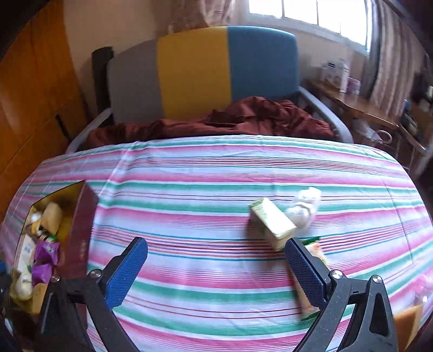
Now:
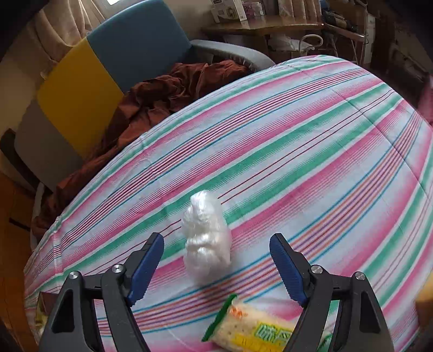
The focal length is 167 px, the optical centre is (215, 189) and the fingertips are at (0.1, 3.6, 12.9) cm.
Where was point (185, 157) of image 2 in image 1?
[293, 166]
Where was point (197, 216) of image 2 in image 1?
[312, 196]
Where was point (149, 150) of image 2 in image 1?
[266, 148]
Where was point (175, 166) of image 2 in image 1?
[286, 168]
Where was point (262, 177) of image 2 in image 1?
[332, 199]
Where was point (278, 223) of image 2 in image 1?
[334, 224]
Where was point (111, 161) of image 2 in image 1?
[228, 136]
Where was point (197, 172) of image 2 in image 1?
[300, 178]
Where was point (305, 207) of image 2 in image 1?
[348, 223]
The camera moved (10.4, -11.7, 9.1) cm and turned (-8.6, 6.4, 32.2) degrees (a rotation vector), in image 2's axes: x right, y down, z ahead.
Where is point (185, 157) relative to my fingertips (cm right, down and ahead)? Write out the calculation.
In image 1: (293, 166)
Lens distortion: too large to triangulate
Depth ~ 21.9 cm
Right of the camera = (x - centre x) * depth / focal length = (185 - 215) * 21.9 / 167 = -3.9 cm
Down from the camera = (y - centre y) * depth / focal length = (157 - 189) * 21.9 / 167 = -4.2 cm
Offset = (right, down, depth) - fingertips = (-3.9, -4.2, 21.9) - (0.1, 3.6, 12.9) = (-4.0, -7.8, 9.0) cm
Would the fingertips close on that exact spot? no
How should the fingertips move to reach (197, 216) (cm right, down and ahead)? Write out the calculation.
In image 1: (312, 196)
Lens distortion: too large to triangulate
Depth ~ 13.9 cm
Right of the camera = (x - centre x) * depth / focal length = (197 - 215) * 13.9 / 167 = -1.5 cm
Down from the camera = (y - centre y) * depth / focal length = (216 - 189) * 13.9 / 167 = 2.2 cm
Offset = (right, down, depth) - fingertips = (-1.5, 2.2, 13.9) - (0.1, 3.6, 12.9) = (-1.6, -1.4, 1.0) cm
Would the fingertips close on that exact spot? maybe
